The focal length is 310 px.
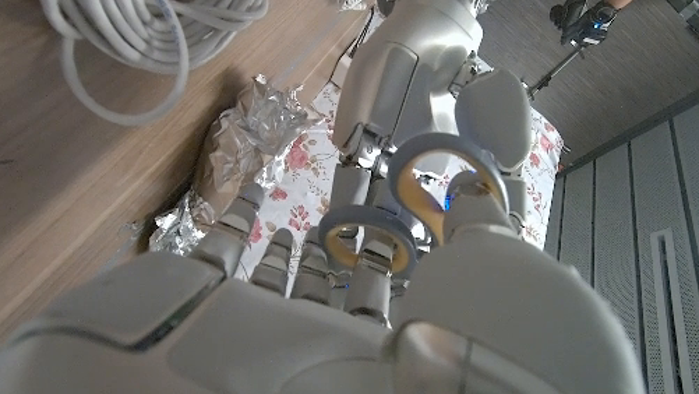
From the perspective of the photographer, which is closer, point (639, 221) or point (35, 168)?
point (35, 168)

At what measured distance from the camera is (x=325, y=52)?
693 millimetres

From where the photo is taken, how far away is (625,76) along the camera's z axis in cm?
178.1

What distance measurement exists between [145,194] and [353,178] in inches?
9.22

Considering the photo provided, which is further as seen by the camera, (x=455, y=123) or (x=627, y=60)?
(x=627, y=60)

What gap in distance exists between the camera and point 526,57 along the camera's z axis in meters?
1.95

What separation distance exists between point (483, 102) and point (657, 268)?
177.6 centimetres

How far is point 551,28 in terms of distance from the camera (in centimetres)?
181.6

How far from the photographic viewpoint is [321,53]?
66.6cm

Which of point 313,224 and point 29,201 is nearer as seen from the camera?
point 29,201

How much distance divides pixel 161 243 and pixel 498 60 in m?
2.18

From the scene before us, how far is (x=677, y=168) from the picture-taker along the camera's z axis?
1.60 m

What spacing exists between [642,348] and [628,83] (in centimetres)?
132.5

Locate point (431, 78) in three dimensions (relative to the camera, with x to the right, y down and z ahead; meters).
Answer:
(0.051, -0.067, 0.200)

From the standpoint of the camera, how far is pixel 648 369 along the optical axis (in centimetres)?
116.6

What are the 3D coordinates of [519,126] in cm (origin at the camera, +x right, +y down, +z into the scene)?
(9.9, -3.7, 18.6)

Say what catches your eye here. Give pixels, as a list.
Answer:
- scissors (417,194)

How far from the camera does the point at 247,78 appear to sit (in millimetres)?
383
